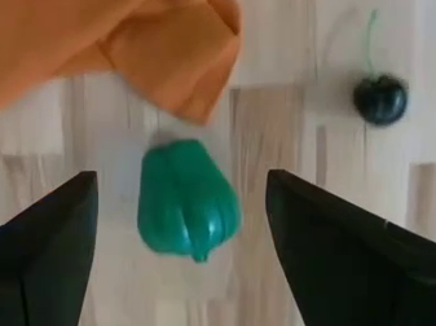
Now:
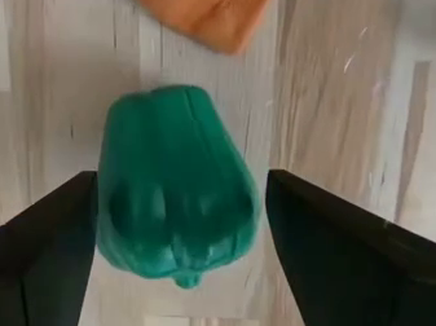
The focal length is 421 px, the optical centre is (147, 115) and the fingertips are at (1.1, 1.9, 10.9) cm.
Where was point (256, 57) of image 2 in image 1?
[218, 127]
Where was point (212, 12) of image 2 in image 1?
[190, 100]
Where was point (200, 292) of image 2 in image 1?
[193, 282]
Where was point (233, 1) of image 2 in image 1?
[201, 95]
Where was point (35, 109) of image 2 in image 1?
[80, 164]
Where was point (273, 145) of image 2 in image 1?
[233, 180]
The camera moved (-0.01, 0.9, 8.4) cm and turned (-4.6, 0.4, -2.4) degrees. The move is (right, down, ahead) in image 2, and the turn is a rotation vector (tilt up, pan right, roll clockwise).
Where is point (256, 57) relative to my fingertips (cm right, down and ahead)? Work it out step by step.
Same point in image 1: (218, 127)
Lens distortion: small
With the camera's turn undone = (218, 127) rotated by (4.6, -0.4, 2.4) degrees = (215, 96)
Shift in x = 215 − 256 = -41 px
Pixels from centre = 215 − 147 = 68 px
Depth = (focal length × move right − pixels from centre × move ahead) / shift = (421 × (-0.01) − 68 × 8.4) / (-41) = (-4.21 − 571.2) / (-41) = -575.41 / (-41) = 14.0 cm
Right of the camera = (x − centre x) × depth / focal length = (256 − 147) × 14.0 / 421 = 3.6 cm
Down from the camera = (y − centre y) × depth / focal length = (57 − 115) × 14.0 / 421 = -1.9 cm
From the fingertips = (right, down, depth) − fingertips = (3.6, -1.9, 14.0) − (1.1, 1.9, 10.9) = (2.5, -3.8, 3.1) cm
Would closing now pinch that exact spot? no
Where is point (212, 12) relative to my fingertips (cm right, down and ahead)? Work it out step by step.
Same point in image 1: (190, 100)
Lens distortion: small
With the camera's turn undone = (190, 100) rotated by (4.6, -0.4, 2.4) degrees = (189, 68)
Shift in y = 68 − 12 = 56 px
Pixels from centre = 68 − 115 = -47 px
Depth = (focal length × move down − pixels from centre × move ahead) / shift = (421 × 0.9 − (-47) × 8.4) / 56 = (378.9 − (-394.8)) / 56 = 773.7 / 56 = 13.8 cm
Right of the camera = (x − centre x) × depth / focal length = (212 − 147) × 13.8 / 421 = 2.1 cm
Down from the camera = (y − centre y) × depth / focal length = (12 − 115) × 13.8 / 421 = -3.4 cm
From the fingertips = (right, down, depth) − fingertips = (2.1, -3.4, 13.8) − (1.1, 1.9, 10.9) = (1.0, -5.3, 2.9) cm
Would closing now pinch that exact spot? no
